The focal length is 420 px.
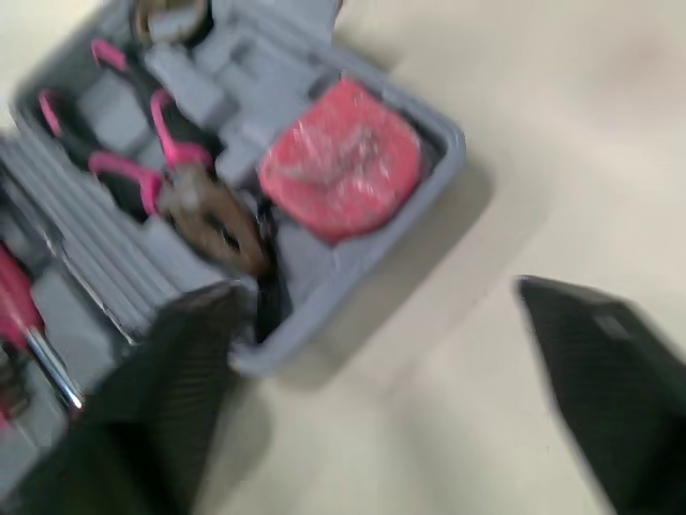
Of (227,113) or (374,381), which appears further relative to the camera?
(227,113)

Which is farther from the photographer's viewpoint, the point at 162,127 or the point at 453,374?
the point at 162,127

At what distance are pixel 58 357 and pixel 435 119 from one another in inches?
6.57

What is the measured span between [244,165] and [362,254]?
0.068 m

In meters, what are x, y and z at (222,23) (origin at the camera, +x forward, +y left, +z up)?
(0.219, 0.063, 0.124)

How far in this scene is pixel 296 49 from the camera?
7.55 inches

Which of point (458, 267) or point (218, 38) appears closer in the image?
point (458, 267)

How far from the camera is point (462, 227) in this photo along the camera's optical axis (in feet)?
0.523

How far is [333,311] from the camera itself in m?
0.136

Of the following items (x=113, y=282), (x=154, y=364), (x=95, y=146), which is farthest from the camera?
(x=95, y=146)

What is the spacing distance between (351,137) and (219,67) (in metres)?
0.102

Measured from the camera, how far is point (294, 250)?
0.164 meters

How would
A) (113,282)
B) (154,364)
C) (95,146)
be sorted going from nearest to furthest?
(154,364)
(113,282)
(95,146)

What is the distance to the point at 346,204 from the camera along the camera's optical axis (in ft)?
0.467

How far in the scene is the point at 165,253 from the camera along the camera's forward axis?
0.531 ft

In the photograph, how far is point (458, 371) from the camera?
143mm

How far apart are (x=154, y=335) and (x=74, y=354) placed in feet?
0.385

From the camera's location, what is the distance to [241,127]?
18.8cm

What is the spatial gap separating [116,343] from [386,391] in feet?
0.331

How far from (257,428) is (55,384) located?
3.07 inches

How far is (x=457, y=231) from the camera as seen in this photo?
15.9cm

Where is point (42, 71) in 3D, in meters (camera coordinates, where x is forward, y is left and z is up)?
(0.221, 0.159, 0.100)

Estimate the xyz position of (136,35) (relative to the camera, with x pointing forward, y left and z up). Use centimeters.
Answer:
(22.6, 11.2, 12.1)
